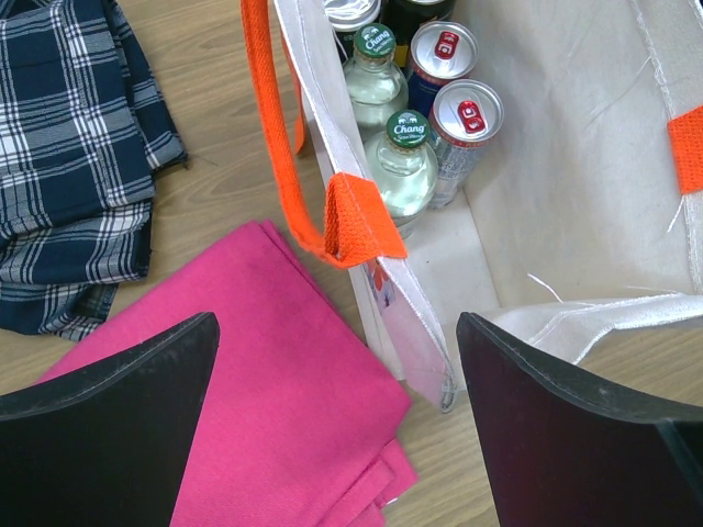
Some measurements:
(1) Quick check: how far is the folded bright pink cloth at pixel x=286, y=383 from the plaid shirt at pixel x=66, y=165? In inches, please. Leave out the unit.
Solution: 11.2
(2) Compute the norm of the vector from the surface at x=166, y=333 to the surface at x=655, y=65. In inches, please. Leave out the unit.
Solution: 10.1
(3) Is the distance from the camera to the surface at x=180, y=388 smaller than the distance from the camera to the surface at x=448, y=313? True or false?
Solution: True.
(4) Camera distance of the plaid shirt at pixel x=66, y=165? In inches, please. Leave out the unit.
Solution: 15.4
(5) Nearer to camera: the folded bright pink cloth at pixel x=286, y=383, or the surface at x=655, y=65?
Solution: surface at x=655, y=65
